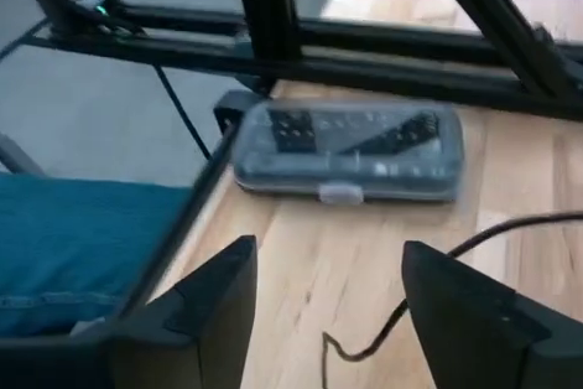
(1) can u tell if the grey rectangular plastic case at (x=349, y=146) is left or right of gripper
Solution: right
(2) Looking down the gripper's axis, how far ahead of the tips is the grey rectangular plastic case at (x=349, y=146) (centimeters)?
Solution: approximately 17.0 centimeters
